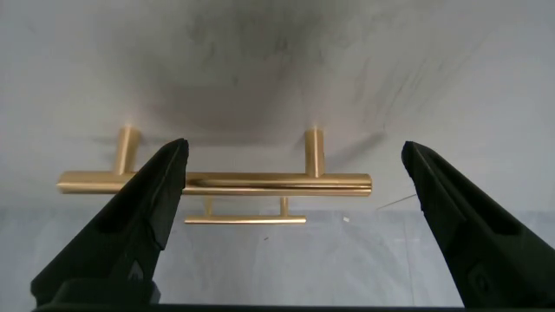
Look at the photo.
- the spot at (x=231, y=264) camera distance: 52.8 cm
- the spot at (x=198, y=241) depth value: 53.8 cm
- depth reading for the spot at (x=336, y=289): 52.3 cm
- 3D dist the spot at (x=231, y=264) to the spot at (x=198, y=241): 7.8 cm
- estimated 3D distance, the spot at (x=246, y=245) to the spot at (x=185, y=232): 12.1 cm
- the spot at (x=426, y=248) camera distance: 54.9 cm
